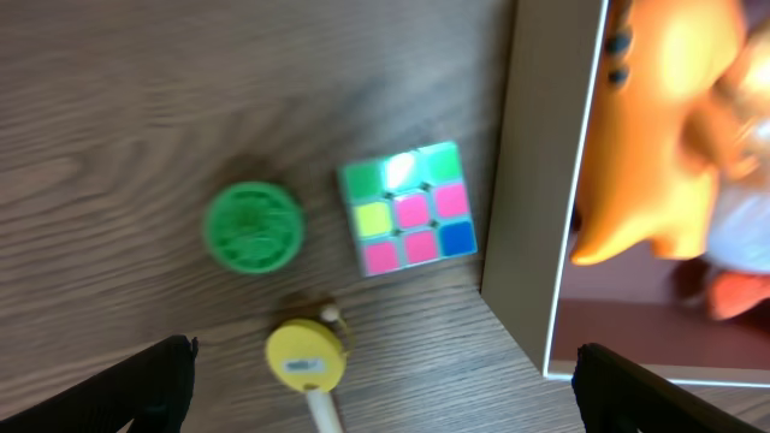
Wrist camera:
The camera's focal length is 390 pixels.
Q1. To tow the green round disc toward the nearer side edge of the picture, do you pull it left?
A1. Yes.

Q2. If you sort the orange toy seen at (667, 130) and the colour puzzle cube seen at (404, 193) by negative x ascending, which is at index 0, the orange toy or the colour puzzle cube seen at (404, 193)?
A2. The orange toy.

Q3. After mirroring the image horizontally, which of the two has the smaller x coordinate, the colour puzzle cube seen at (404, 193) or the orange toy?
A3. The orange toy.

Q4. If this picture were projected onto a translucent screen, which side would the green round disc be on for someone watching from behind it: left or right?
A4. Right.

